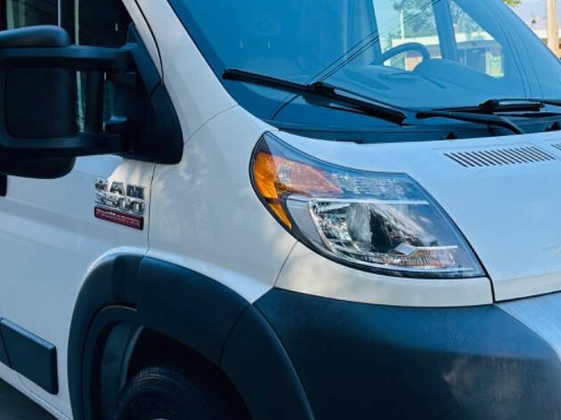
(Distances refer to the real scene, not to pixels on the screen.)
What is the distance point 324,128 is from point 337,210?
28 cm

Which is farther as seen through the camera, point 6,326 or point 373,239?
point 6,326

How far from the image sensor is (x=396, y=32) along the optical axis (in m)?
2.87

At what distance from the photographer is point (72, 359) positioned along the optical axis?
2.75 metres

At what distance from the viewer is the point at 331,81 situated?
7.79 ft

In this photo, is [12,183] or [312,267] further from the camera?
[12,183]

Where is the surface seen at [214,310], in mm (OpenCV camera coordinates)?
(-170, 257, 2110)

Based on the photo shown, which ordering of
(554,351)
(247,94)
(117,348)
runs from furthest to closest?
(117,348)
(247,94)
(554,351)

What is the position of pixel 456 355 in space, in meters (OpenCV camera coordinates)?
(0.38, 0.32, 1.82)

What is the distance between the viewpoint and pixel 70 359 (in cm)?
276

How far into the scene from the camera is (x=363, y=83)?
244cm

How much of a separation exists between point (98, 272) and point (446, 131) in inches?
45.0

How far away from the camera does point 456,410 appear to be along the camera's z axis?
1805mm

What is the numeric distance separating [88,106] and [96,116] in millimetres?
38

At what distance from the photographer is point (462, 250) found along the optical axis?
1.93 metres

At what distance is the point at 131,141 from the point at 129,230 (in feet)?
0.95

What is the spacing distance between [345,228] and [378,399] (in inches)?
15.7

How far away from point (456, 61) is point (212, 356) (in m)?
1.42

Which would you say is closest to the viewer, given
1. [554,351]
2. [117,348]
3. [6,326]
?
[554,351]

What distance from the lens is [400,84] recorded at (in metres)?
2.55

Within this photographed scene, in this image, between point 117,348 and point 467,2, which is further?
point 467,2

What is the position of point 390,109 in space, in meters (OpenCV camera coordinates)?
(0.30, -0.28, 2.28)

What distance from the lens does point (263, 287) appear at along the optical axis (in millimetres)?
2030
